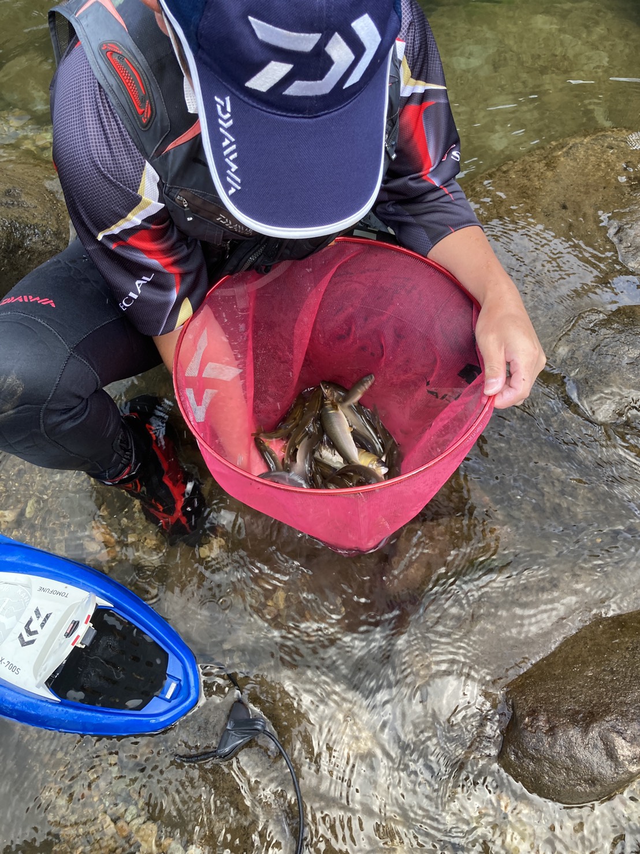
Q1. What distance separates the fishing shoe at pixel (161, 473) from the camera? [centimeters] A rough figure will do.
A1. 118 cm

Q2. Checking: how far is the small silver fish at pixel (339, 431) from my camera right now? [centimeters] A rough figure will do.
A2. 117 cm

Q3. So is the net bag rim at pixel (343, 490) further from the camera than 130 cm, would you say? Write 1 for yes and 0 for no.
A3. 0

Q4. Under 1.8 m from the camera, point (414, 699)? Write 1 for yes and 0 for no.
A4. 1

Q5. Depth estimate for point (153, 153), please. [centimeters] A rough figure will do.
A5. 83 cm

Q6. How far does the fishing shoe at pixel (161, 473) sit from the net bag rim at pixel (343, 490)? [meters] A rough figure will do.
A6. 0.47 m

